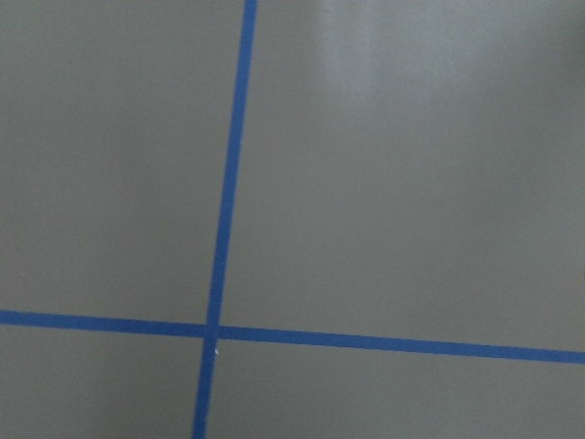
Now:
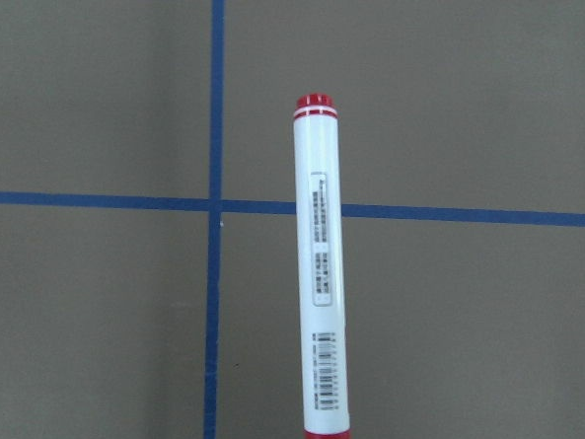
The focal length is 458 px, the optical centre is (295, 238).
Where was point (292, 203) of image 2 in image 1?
[292, 332]
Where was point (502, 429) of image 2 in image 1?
out of view
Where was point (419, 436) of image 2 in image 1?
out of view
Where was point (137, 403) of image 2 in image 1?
out of view
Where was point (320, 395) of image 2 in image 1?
out of view
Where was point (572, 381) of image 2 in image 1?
out of view
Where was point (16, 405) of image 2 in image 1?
out of view
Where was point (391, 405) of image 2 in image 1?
out of view
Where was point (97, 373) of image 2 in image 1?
out of view
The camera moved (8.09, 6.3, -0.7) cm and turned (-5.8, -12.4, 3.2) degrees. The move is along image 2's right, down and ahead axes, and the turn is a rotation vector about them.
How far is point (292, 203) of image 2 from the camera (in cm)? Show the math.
Same point in image 1: (292, 332)
Lens distortion: small
With the camera's turn undone = (292, 332) rotated by (5.8, 12.4, -3.2) degrees = (396, 283)
Shift in x = 396 - 292 = 104 px
Pixels from centre = 396 - 295 = 101 px
Depth = (focal length * move right - pixels from centre * move ahead) / shift = (458 * 8.09 - 101 * (-0.7)) / 104 = (3705.22 - (-70.7)) / 104 = 3775.92 / 104 = 36.3 cm
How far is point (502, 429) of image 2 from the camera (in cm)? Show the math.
Same point in image 1: out of view, so can't triangulate
Estimated depth ≈ 36.4 cm
